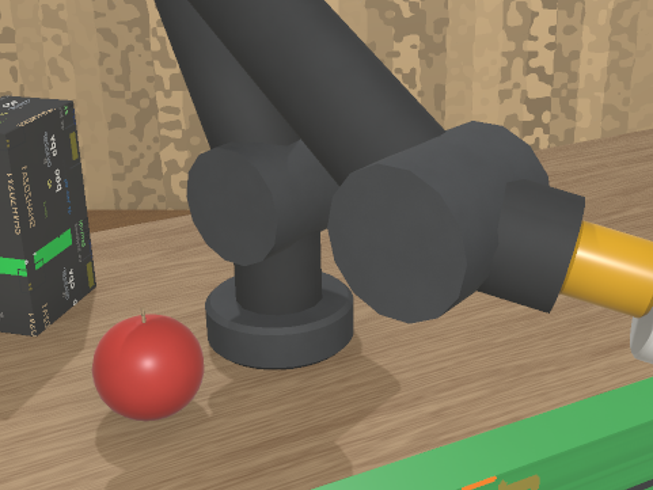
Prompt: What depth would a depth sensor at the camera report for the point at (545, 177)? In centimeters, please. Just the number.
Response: 54.8

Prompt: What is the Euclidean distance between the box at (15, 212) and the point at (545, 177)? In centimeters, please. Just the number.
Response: 40.6

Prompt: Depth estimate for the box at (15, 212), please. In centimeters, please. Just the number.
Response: 75.3

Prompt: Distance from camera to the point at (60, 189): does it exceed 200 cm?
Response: Nope.

